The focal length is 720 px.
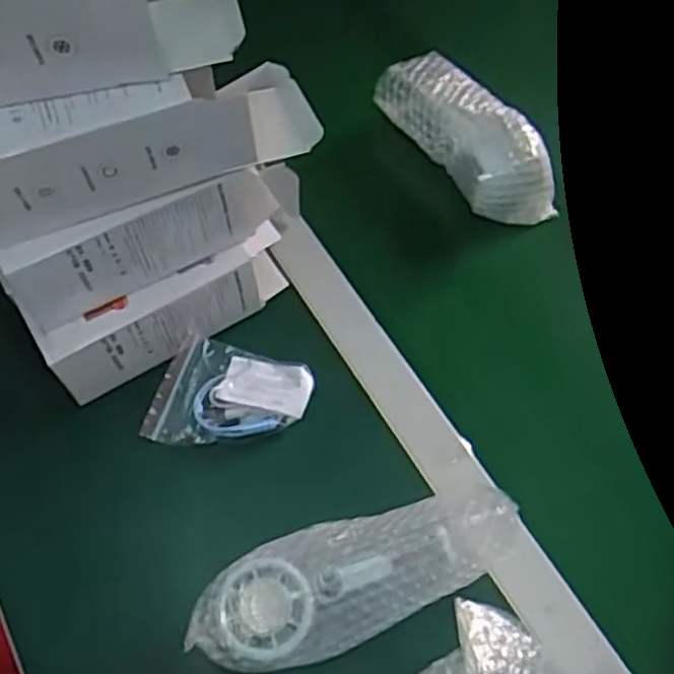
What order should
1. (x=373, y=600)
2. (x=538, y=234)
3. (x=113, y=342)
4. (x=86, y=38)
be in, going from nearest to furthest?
(x=86, y=38)
(x=373, y=600)
(x=113, y=342)
(x=538, y=234)

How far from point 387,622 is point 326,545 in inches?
2.48

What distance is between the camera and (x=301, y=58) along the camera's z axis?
3.525 feet

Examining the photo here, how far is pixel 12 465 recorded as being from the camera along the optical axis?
551 millimetres

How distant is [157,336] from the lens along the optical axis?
539mm

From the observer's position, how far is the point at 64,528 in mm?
534

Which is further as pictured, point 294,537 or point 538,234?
point 538,234

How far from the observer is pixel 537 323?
63.4cm

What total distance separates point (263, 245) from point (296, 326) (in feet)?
0.25

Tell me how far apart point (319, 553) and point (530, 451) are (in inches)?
10.20

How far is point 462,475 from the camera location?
1.725 feet

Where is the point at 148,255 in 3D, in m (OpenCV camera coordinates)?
(-0.132, -0.057, 0.504)

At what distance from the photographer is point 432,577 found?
43.3 centimetres

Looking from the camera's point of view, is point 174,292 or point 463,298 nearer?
point 174,292

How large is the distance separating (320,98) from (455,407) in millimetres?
695

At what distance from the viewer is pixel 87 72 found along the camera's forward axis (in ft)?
1.33

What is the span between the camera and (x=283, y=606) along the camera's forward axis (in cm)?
42.5

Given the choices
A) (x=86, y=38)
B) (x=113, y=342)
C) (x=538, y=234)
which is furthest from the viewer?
(x=538, y=234)

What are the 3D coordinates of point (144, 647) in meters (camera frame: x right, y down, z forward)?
(-0.143, 0.231, 0.535)

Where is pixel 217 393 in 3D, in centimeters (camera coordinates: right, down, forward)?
(-9.1, 4.3, 55.0)

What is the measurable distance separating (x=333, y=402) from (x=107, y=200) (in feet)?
0.71

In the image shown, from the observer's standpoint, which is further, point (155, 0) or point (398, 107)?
point (398, 107)

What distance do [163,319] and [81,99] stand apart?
0.17 metres
